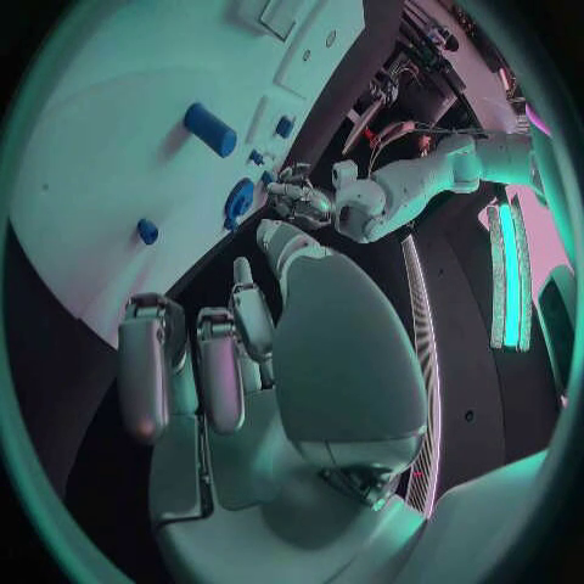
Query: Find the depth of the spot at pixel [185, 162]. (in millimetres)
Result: 100
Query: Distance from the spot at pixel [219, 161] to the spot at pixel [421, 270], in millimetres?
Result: 2367
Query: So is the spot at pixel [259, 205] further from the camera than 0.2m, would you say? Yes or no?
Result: Yes.
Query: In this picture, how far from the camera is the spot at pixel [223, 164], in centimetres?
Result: 16
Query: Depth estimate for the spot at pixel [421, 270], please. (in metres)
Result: 1.69
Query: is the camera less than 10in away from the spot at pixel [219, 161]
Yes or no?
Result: Yes.
